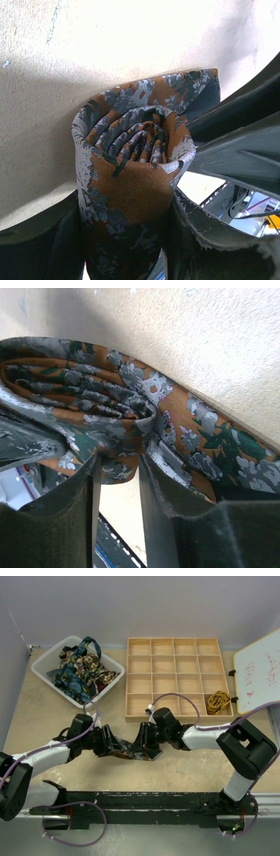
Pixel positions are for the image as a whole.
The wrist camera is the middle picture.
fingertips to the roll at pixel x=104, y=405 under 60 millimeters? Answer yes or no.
Yes.

